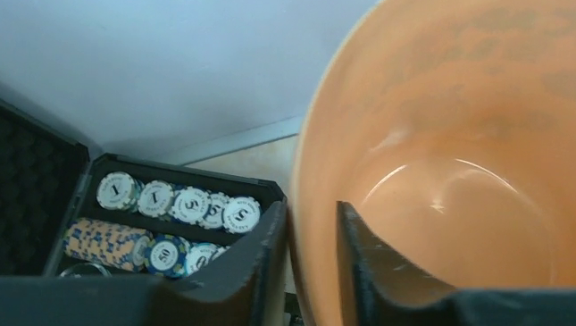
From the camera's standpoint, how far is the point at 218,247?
1.210 ft

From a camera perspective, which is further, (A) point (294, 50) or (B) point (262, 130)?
(B) point (262, 130)

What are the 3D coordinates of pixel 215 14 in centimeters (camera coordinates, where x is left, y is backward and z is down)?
(5.4, -29.6, -11.3)

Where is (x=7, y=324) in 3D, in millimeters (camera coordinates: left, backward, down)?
(23, -33, 13)

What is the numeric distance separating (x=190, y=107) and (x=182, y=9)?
131 millimetres

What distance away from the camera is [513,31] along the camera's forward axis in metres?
0.173

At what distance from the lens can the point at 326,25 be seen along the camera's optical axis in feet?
1.095

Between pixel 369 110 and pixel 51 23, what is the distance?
0.756 feet

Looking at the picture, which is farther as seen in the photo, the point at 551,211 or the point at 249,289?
the point at 551,211

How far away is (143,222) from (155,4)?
0.211 metres

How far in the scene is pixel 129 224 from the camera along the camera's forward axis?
39.0 cm

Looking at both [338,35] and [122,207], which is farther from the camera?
[122,207]

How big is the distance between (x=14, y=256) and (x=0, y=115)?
123 millimetres

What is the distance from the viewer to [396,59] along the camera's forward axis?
17.2 centimetres

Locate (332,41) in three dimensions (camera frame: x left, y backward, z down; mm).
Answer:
(-42, -356, -113)

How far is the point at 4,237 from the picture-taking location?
1.094ft

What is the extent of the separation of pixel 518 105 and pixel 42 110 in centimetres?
37.6

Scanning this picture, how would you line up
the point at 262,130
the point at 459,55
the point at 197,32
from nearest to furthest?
the point at 459,55, the point at 197,32, the point at 262,130

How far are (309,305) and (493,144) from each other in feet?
0.539

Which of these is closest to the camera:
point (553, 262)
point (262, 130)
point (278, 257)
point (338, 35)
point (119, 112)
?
point (278, 257)

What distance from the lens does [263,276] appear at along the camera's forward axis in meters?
0.088

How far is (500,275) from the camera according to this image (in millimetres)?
204

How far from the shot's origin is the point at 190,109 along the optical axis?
15.86 inches
